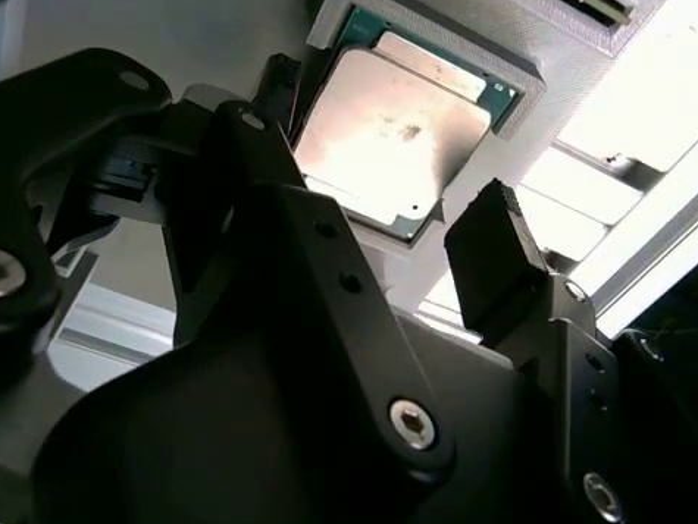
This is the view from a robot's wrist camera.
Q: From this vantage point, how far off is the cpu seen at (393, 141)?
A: 149 millimetres.
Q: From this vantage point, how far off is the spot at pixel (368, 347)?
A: 74 millimetres.
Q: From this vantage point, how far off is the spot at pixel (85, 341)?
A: 236 millimetres.
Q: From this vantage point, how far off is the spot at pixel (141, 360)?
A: 242 millimetres.
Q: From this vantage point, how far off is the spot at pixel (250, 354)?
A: 76 millimetres.
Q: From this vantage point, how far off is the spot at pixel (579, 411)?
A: 87 millimetres.
